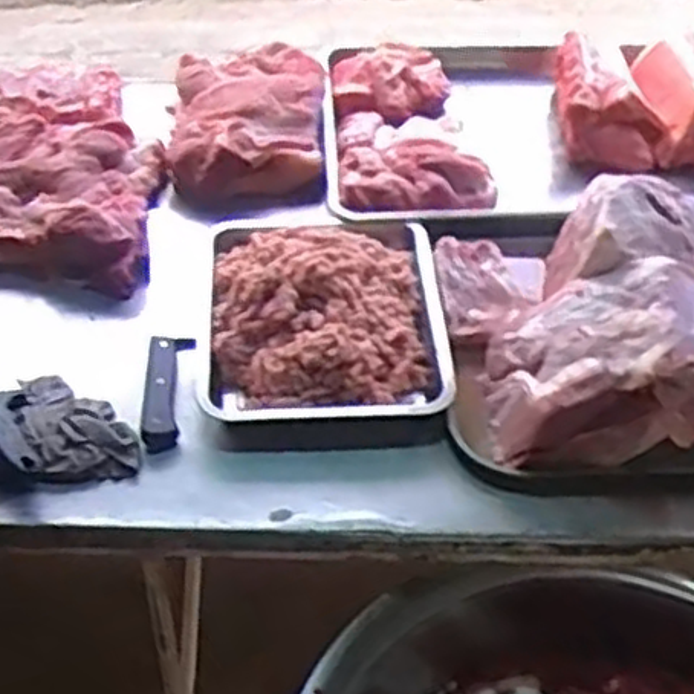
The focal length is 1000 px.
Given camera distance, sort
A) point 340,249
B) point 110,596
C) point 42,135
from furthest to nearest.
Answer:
point 110,596, point 42,135, point 340,249

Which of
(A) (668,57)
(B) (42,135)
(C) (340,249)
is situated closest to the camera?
(C) (340,249)

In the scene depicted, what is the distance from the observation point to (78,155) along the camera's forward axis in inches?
46.29

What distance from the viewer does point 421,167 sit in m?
1.195

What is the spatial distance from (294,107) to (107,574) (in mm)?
794

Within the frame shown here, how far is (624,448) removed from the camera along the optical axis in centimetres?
93.1

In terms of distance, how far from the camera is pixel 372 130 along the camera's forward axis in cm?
128.7

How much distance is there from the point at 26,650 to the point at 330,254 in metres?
0.953

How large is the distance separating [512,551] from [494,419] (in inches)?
5.15

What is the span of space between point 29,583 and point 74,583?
7.8cm

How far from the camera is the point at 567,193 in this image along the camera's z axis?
1.284 metres

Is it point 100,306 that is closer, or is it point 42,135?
point 100,306

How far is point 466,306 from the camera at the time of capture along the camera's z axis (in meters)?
1.092

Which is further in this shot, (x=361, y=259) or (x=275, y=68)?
(x=275, y=68)

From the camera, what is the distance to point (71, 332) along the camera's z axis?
1097mm

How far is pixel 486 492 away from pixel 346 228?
1.169 feet

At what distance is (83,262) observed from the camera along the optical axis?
1102 mm

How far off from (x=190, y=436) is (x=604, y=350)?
39.9 centimetres

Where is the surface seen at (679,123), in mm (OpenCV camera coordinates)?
(413, -278, 1288)

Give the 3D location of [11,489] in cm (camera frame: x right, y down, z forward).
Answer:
(-31.8, 13.5, 92.7)

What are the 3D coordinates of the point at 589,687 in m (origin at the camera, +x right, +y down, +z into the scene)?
(0.236, 0.332, 0.981)

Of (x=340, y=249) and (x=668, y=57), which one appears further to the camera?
(x=668, y=57)

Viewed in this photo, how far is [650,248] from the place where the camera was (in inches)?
39.01
